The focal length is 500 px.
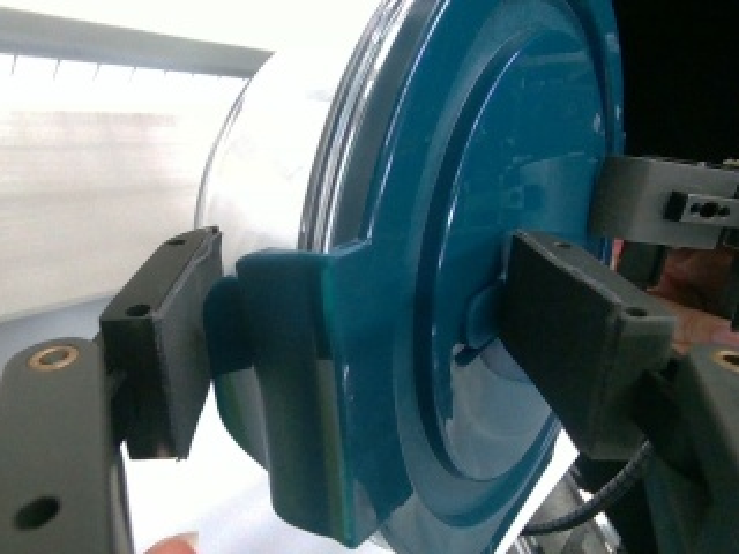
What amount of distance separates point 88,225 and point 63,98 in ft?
0.31

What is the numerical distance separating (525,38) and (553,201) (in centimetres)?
5.1

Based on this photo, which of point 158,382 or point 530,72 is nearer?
point 158,382

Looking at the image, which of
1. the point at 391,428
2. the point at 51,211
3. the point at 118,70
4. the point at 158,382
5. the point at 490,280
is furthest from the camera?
the point at 118,70

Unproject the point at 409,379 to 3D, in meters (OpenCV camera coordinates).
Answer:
(0.008, 0.020, 0.098)

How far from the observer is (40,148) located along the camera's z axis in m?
0.29

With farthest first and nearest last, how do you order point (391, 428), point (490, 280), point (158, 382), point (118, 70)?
point (118, 70)
point (490, 280)
point (391, 428)
point (158, 382)

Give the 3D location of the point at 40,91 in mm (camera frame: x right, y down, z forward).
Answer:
(-210, -119, 303)

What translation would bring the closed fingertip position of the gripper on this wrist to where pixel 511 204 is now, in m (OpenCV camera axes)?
(0.036, -0.012, 0.012)

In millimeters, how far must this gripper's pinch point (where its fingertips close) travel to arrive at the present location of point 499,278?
36

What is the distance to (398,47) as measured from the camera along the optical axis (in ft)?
0.28

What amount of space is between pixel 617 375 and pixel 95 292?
276 mm

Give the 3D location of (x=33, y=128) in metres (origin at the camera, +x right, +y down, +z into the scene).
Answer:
(-0.205, -0.091, 0.290)

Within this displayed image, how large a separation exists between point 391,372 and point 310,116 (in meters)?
0.06

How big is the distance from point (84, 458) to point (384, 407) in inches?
2.03

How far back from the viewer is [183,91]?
38.8 centimetres

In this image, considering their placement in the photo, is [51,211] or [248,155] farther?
[51,211]

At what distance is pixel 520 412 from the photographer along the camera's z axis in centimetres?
15.6

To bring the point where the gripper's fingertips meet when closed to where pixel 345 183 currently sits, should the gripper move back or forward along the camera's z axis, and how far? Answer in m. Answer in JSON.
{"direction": "back", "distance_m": 0.024}

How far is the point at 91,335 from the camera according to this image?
276mm

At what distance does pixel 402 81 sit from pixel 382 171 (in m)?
0.01

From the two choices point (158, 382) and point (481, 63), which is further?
point (481, 63)

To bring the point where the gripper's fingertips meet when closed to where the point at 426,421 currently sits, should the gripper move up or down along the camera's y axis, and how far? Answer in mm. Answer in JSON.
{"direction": "down", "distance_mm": 34}

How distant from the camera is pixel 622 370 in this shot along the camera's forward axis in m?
0.08

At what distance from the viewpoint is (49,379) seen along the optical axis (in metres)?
0.07

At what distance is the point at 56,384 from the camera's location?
0.211 feet

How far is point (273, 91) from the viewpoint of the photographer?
0.439ft
